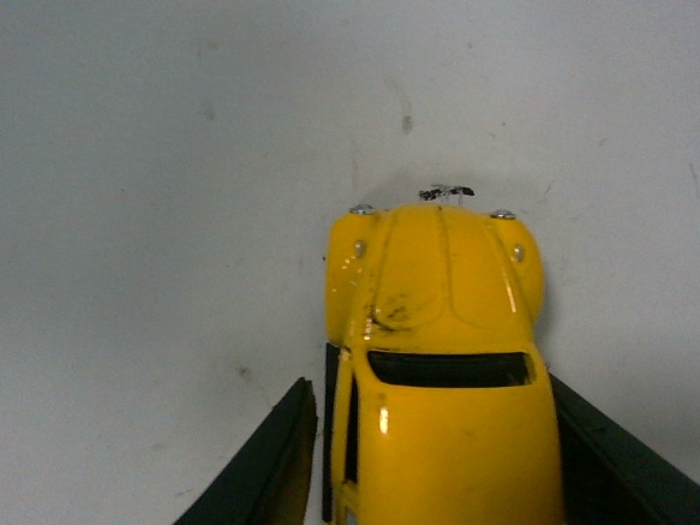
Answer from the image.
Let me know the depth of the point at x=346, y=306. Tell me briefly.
Seen from the camera, the point at x=346, y=306 lies at a depth of 4 inches.
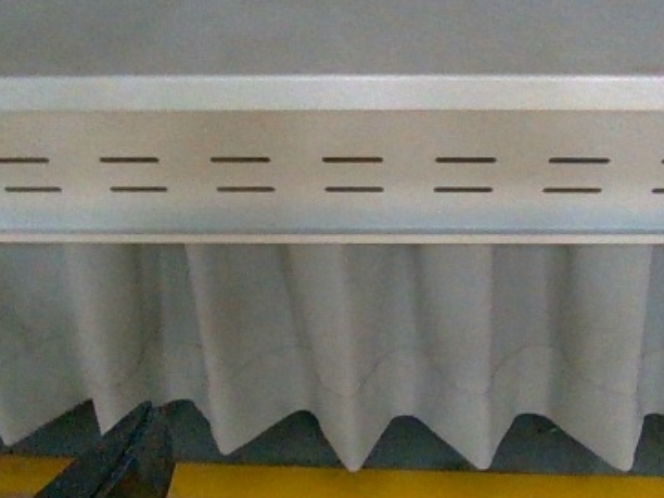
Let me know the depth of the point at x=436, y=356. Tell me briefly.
Seen from the camera, the point at x=436, y=356 lies at a depth of 30 inches.
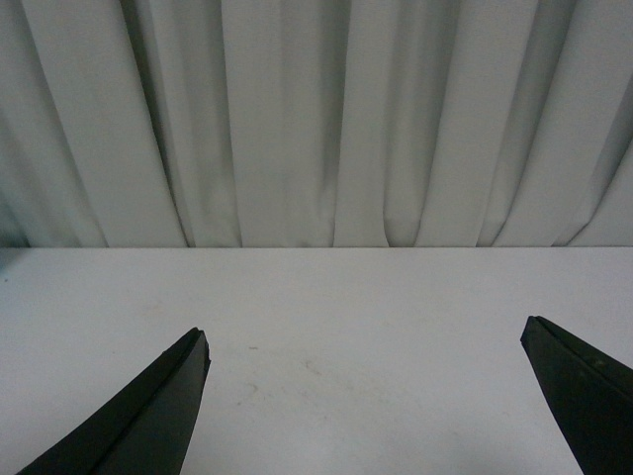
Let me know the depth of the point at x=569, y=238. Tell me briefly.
Seen from the camera, the point at x=569, y=238 lies at a depth of 23 inches.
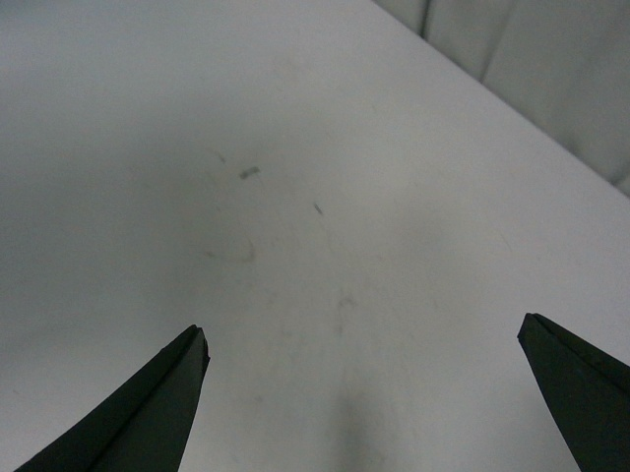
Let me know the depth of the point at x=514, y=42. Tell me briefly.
Seen from the camera, the point at x=514, y=42 lies at a depth of 12 inches.
